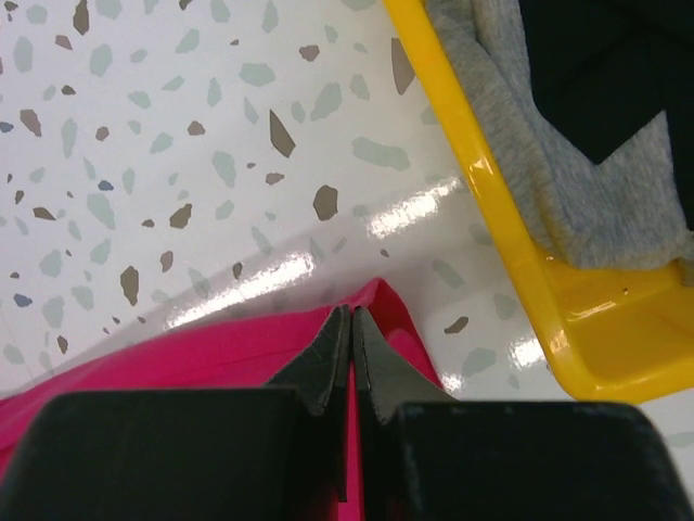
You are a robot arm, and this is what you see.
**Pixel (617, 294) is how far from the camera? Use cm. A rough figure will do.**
20

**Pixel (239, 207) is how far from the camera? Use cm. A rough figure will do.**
25

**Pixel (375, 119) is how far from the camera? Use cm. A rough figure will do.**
22

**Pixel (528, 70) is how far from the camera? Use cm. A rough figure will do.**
18

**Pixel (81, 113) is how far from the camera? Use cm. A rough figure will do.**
26

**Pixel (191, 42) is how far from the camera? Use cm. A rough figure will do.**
24

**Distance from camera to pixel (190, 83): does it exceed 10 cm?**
Yes.

